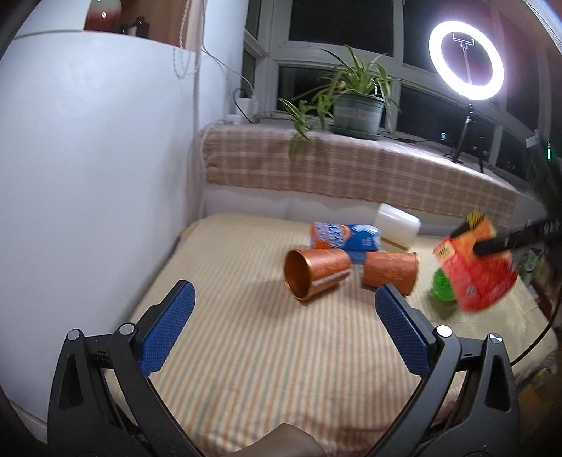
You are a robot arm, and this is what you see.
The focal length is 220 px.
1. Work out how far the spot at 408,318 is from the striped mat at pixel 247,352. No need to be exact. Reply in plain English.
8in
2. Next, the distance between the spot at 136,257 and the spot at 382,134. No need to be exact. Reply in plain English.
About 45in.
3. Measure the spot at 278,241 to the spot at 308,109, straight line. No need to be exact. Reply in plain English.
It comes to 10in.
